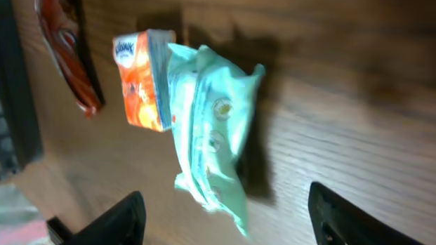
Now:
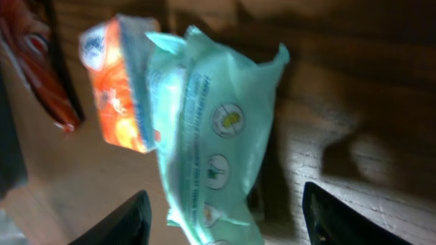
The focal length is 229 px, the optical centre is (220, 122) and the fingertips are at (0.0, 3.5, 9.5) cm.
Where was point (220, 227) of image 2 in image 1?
[215, 180]
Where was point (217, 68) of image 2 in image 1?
[218, 74]
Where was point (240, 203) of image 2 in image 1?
[229, 165]
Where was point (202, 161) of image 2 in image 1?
[205, 135]
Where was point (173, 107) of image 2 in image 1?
[188, 99]
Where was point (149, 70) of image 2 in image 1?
[168, 70]
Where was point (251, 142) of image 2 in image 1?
[238, 124]
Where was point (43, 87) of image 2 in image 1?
[72, 75]
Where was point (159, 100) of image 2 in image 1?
[176, 94]
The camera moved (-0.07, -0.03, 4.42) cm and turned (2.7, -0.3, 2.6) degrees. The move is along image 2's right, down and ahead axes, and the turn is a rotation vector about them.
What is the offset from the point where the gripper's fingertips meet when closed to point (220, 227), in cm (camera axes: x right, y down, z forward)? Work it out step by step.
In image 1: (215, 180)
Lens distortion: small
With the camera's turn undone = (215, 180) rotated by (-2.7, 0.3, -2.6) degrees = (219, 192)
Disparity in y = 192 - 227 = -35 px
Pixels from centre = 192 - 122 = 70 px
Depth = (focal length · move down - pixels from centre · move ahead) / disparity = (229 · (-0.03) - 70 · 4.42) / (-35) = (-6.87 - 309.4) / (-35) = -316.27 / (-35) = 9.0 cm
Right of the camera = (x - centre x) · depth / focal length = (220 - 220) · 9.0 / 229 = 0.0 cm
Down from the camera = (y - centre y) · depth / focal length = (227 - 122) · 9.0 / 229 = 4.1 cm
From the fingertips = (right, down, depth) - fingertips = (0.0, 4.1, 9.0) - (0.0, 3.5, 9.5) = (0.0, 0.6, -0.5) cm
Between the fingers? yes
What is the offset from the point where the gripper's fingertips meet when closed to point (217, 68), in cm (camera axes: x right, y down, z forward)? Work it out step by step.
In image 1: (218, 74)
Lens distortion: small
With the camera's turn undone = (218, 74) rotated by (-2.7, 0.3, -2.6) degrees = (217, 85)
Disparity in y = 85 - 68 = 17 px
Pixels from centre = 85 - 122 = -37 px
Depth = (focal length · move down - pixels from centre · move ahead) / disparity = (229 · (-0.03) - (-37) · 4.42) / 17 = (-6.87 - (-163.54)) / 17 = 156.67 / 17 = 9.2 cm
Right of the camera = (x - centre x) · depth / focal length = (217 - 220) · 9.2 / 229 = -0.1 cm
Down from the camera = (y - centre y) · depth / focal length = (68 - 122) · 9.2 / 229 = -2.2 cm
From the fingertips = (right, down, depth) - fingertips = (-0.1, -2.2, 9.2) - (0.0, 3.5, 9.5) = (-0.1, -5.7, -0.3) cm
Between the fingers? no
